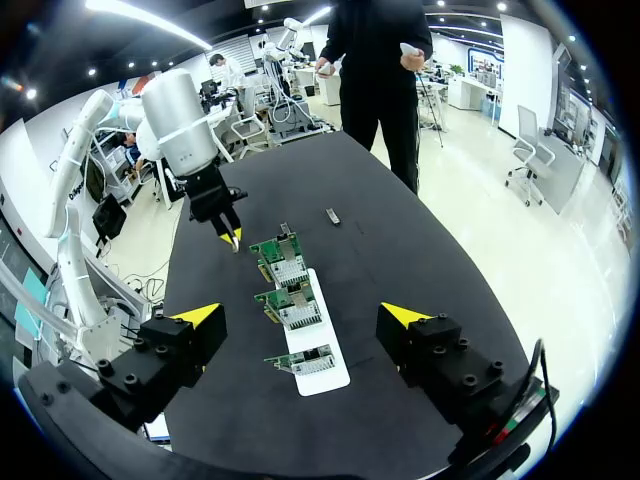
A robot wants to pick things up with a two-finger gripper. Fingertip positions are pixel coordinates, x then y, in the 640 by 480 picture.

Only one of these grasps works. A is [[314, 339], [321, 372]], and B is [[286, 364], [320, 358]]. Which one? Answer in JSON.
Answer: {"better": "A", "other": "too_narrow"}

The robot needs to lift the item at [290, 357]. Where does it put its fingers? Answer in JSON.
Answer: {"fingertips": [[266, 370], [342, 345]]}

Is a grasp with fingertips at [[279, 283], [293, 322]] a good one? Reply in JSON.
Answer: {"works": true}

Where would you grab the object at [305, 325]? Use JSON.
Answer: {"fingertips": [[257, 311], [320, 287]]}

